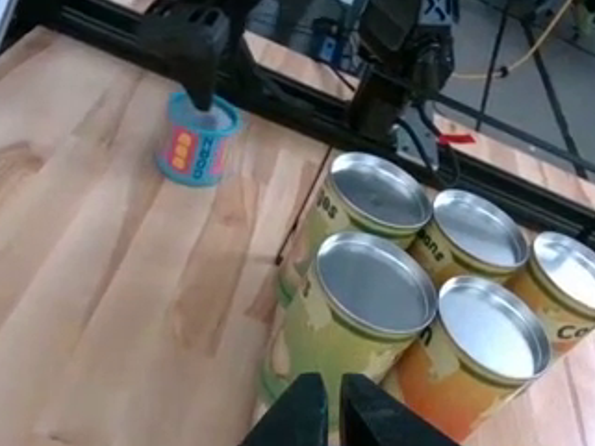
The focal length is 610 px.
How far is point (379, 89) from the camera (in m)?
0.621
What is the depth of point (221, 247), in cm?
49.0
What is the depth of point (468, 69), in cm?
322.8
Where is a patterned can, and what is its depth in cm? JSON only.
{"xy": [362, 304], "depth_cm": 29.1}
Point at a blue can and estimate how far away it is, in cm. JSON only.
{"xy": [189, 156], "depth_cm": 50.8}
